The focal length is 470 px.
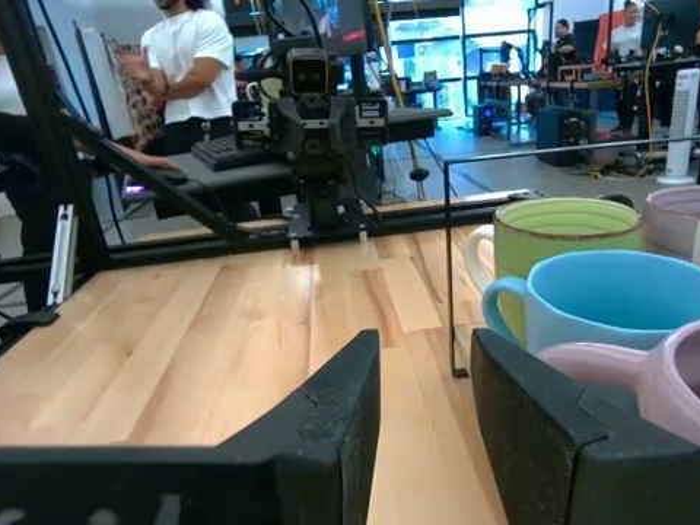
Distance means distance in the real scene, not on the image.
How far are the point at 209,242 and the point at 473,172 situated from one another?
4.361m

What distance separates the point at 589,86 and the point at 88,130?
4.922 metres

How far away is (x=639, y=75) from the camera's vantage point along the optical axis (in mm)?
4275

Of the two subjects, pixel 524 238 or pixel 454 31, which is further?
pixel 454 31

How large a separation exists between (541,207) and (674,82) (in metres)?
5.098

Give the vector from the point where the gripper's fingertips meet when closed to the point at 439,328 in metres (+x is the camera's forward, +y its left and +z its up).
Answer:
(0.363, -0.072, -0.047)

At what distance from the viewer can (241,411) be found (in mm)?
391

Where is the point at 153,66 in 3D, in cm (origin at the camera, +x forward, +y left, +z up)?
(234.0, 93.2, 93.8)

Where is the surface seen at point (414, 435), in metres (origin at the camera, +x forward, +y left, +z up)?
(0.338, -0.047, -0.124)

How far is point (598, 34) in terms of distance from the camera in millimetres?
4462

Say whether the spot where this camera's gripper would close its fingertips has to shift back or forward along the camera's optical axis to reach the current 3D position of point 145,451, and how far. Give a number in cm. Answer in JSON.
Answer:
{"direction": "back", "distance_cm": 7.1}

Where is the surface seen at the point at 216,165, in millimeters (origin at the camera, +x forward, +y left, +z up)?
(1115, 303, 222)

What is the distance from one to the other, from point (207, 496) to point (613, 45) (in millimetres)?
5488

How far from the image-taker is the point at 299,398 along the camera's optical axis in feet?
0.237

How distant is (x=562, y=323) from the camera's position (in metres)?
0.192

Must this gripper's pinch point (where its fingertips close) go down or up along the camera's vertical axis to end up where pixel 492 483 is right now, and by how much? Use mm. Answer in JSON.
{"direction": "down", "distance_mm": 119}

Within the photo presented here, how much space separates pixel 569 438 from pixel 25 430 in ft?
1.530

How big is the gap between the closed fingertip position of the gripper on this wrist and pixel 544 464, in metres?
0.043

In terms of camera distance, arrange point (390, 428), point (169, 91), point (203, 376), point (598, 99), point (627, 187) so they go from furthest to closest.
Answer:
point (598, 99)
point (627, 187)
point (169, 91)
point (203, 376)
point (390, 428)

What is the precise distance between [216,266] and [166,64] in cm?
197.6

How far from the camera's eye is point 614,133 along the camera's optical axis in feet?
15.207

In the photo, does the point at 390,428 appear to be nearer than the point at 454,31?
Yes

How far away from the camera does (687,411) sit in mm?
121

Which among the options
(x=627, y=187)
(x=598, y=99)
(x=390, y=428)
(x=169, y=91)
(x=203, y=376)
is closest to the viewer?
(x=390, y=428)

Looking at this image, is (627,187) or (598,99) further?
(598,99)

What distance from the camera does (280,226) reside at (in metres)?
0.802

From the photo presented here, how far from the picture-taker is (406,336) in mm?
467
